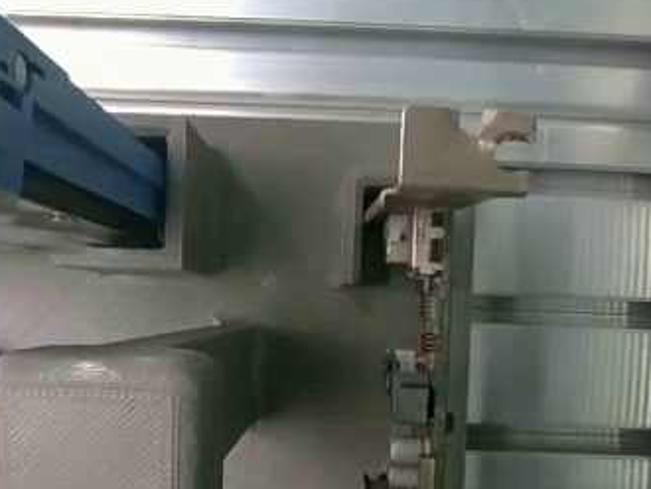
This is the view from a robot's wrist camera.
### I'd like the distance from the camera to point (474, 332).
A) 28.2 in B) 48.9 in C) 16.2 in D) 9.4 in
D

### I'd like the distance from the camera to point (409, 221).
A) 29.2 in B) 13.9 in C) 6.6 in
C

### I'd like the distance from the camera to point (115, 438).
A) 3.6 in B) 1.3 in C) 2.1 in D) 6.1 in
A

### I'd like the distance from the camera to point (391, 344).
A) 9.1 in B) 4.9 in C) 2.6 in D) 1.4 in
A

